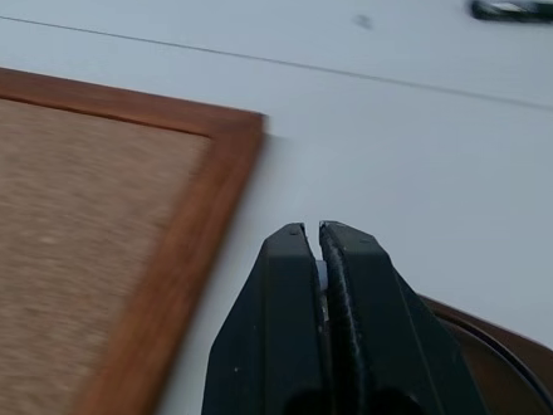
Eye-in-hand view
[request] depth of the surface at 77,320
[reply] The depth is 0.147 meters.
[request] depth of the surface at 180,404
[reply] The depth is 0.142 meters.
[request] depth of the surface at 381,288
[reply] The depth is 0.072 meters.
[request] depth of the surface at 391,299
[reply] The depth is 0.071 meters.
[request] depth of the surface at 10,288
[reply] The depth is 0.153 meters.
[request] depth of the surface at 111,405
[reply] The depth is 0.130 meters.
